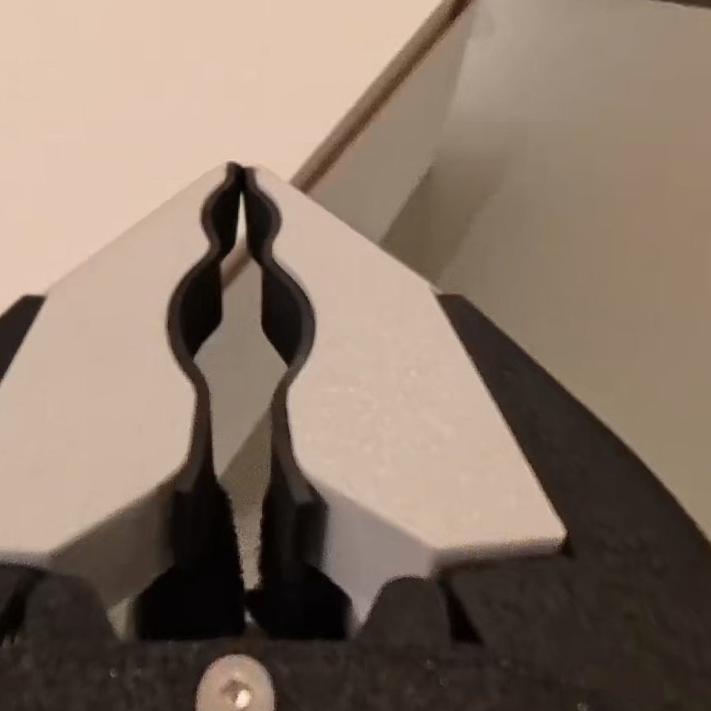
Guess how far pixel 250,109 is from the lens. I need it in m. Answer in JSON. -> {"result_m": 0.222}
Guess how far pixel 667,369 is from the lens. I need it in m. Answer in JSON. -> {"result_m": 0.302}
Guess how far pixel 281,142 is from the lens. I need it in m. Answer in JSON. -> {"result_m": 0.214}
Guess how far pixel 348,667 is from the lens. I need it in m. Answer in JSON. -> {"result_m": 0.057}
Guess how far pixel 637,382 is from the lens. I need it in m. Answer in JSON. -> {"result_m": 0.299}
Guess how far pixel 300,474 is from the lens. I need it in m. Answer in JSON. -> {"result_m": 0.074}
